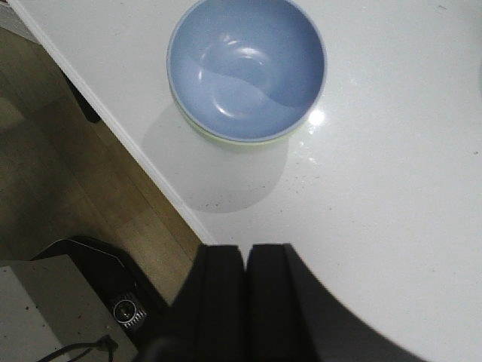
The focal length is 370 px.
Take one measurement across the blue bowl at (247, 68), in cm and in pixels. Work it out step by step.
True span ≈ 13.2 cm
Edges: (168, 72), (324, 72)
Apparent span = 324 - 168 = 156 px
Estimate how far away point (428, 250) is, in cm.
34.3
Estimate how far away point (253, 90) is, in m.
0.37
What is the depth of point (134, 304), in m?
0.94
